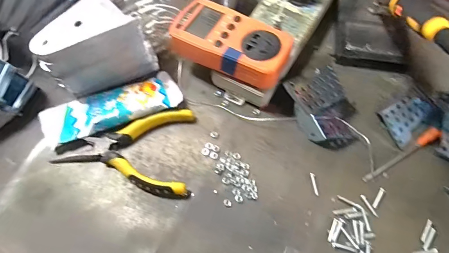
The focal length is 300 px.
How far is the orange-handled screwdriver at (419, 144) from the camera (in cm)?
32.3
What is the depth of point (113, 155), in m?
0.316
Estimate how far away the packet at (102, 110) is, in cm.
34.5
